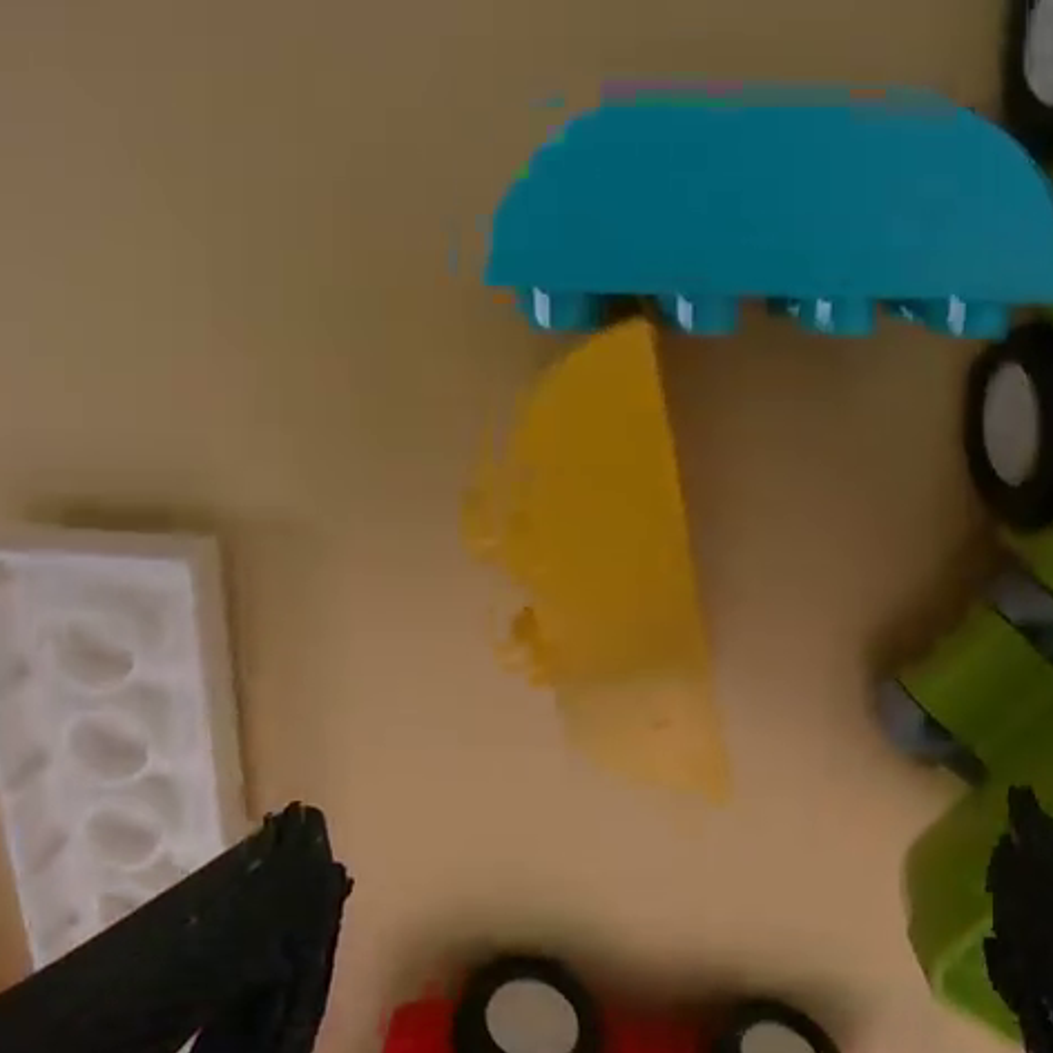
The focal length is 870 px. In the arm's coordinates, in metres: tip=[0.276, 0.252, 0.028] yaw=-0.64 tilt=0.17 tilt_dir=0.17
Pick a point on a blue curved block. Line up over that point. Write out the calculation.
Blue curved block: at (781, 213)
Going straight down, the gripper lands at: (635, 727)
Offset right in the picture ≈ 0.017 m
Offset up in the picture ≈ 0.066 m
Picture right, in the arm's axes = (cos(yaw), sin(yaw)) = (cos(-0.64), sin(-0.64)) = (0.802, -0.597)
Picture up, in the arm's axes = (-sin(yaw), cos(yaw)) = (0.597, 0.802)
Move = offset right · picture right + offset up · picture up = 0.017 · (0.802, -0.597) + 0.066 · (0.597, 0.802) = (0.053, 0.043) m
Goal = tip + move = (0.276, 0.252) + (0.053, 0.043) = (0.329, 0.295) m
Length of the move = √(0.053² + 0.043²) = 0.068 m
Lined up already (within 0.02 m)? 0.068 ≥ 0.02, so no
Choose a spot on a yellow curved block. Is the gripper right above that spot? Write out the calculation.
Yellow curved block: at (625, 561)
Going straight down, the gripper lands at: (635, 727)
Offset right in the picture ≈ -0.001 m
Offset up in the picture ≈ 0.025 m
Picture right, in the arm's axes = (cos(yaw), sin(yaw)) = (cos(-0.64), sin(-0.64)) = (0.802, -0.597)
Picture up, in the arm's axes = (-sin(yaw), cos(yaw)) = (0.597, 0.802)
Move = offset right · picture right + offset up · picture up = -0.001 · (0.802, -0.597) + 0.025 · (0.597, 0.802) = (0.014, 0.021) m
Goal = tip + move = (0.276, 0.252) + (0.014, 0.021) = (0.290, 0.273) m
Length of the move = √(0.014² + 0.021²) = 0.025 m
Lined up (within 0.02 m)? 0.025 ≥ 0.02, so no
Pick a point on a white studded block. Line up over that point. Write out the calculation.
White studded block: at (103, 723)
Going straight down, the gripper lands at: (635, 727)
Offset right in the picture ≈ -0.083 m
Offset up in the picture ≈ -0.008 m
Picture right, in the arm's axes = (cos(yaw), sin(yaw)) = (cos(-0.64), sin(-0.64)) = (0.802, -0.597)
Picture up, in the arm's axes = (-sin(yaw), cos(yaw)) = (0.597, 0.802)
Move = offset right · picture right + offset up · picture up = -0.083 · (0.802, -0.597) + (-0.008) · (0.597, 0.802) = (-0.071, 0.043) m
Goal = tip + move = (0.276, 0.252) + (-0.071, 0.043) = (0.205, 0.295) m
Length of the move = √((-0.071)² + 0.043²) = 0.083 m
Lined up already (within 0.02 m)? 0.083 ≥ 0.02, so no
